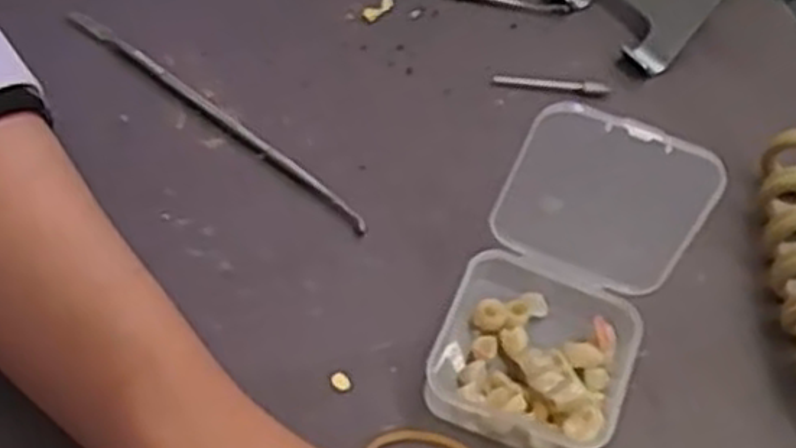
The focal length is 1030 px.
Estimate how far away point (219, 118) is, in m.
0.372
